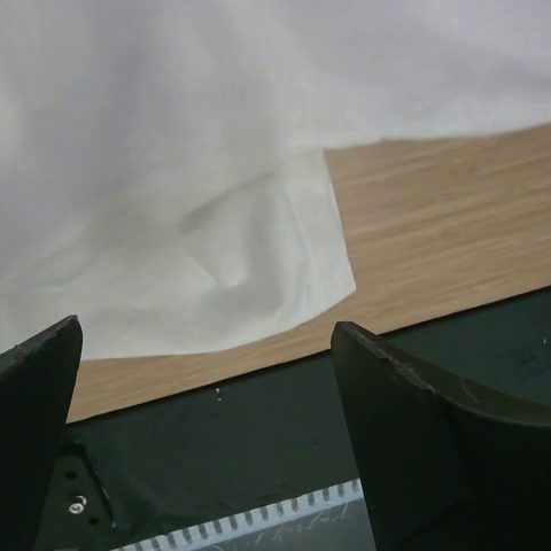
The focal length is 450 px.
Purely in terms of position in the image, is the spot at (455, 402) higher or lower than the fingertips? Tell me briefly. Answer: The spot at (455, 402) is lower in the image.
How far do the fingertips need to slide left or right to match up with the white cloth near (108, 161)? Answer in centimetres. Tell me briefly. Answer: Looks like 4.7 cm left.
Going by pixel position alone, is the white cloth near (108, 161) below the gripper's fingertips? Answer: No.
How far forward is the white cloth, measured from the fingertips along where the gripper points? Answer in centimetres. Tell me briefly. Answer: Around 9.2 cm to go.
